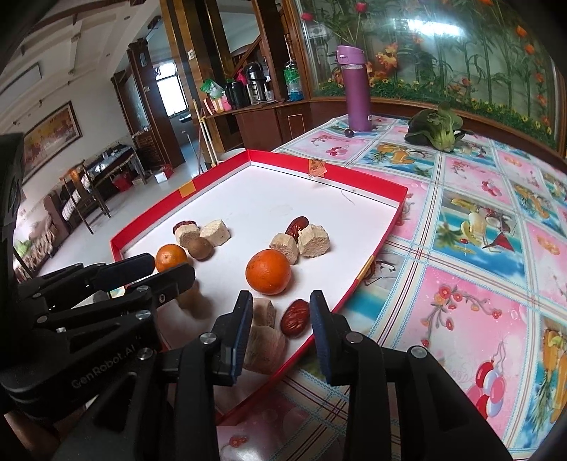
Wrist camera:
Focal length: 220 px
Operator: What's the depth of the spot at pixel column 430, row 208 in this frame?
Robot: roughly 21.1 centimeters
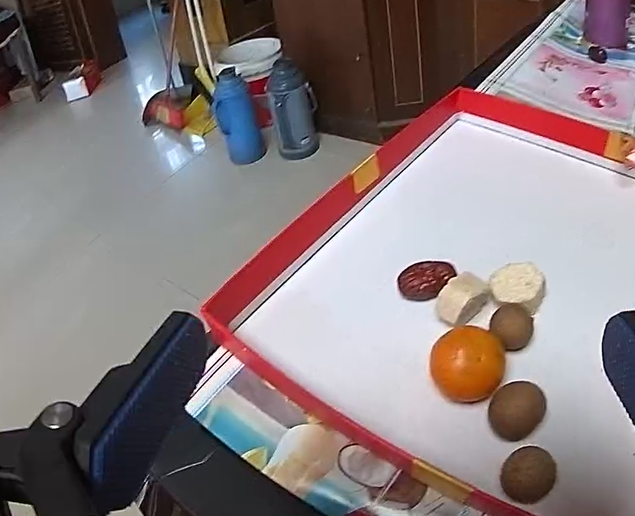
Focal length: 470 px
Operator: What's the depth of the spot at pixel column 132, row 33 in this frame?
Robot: roughly 360.9 centimeters
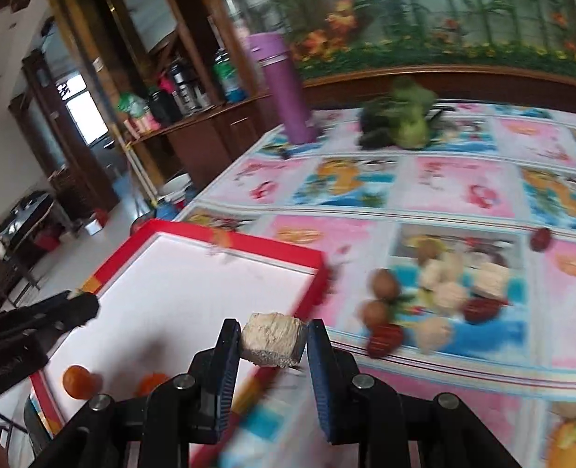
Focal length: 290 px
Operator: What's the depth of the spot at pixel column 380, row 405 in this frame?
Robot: roughly 6.5 centimeters
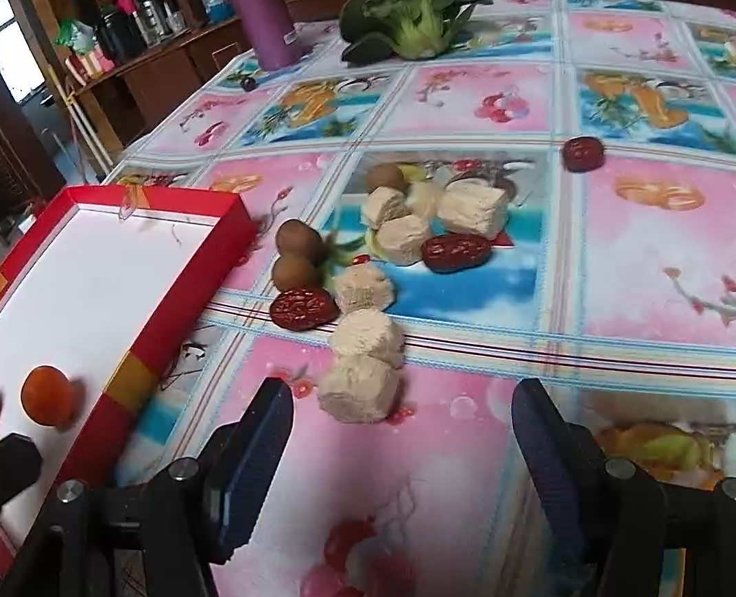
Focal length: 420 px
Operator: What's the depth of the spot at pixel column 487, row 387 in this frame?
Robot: roughly 15.4 centimeters
